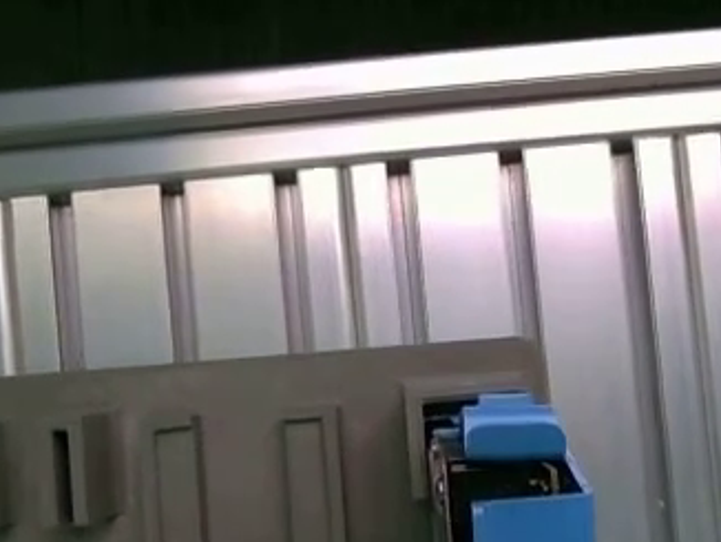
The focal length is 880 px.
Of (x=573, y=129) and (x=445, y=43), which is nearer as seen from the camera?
(x=573, y=129)

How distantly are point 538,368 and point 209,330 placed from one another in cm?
11.4

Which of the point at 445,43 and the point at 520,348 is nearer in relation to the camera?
the point at 520,348

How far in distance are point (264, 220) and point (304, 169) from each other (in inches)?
0.89

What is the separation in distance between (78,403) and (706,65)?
245 mm

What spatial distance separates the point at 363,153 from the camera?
1.023ft

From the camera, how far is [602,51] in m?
0.308

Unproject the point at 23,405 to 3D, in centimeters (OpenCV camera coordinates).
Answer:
(-11.1, 4.5, 30.0)

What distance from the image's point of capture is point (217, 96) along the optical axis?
317 millimetres

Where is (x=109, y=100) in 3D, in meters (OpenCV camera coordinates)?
(-0.086, -0.058, 0.320)

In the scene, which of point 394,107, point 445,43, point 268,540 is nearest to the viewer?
point 268,540

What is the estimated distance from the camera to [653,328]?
297 mm

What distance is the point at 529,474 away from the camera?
144 millimetres

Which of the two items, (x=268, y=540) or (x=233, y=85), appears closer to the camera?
(x=268, y=540)

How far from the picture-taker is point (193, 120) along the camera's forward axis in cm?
31.8

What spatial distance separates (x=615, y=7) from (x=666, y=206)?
2.961 ft

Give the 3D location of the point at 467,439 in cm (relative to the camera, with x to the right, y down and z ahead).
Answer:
(1.7, 2.7, 13.9)

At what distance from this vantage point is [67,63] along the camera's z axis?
1174mm

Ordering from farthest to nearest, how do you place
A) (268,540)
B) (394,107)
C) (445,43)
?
(445,43) → (394,107) → (268,540)

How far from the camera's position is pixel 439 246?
0.306 metres

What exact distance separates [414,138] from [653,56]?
0.089 metres

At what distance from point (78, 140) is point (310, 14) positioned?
0.877 m

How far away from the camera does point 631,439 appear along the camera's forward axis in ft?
0.959
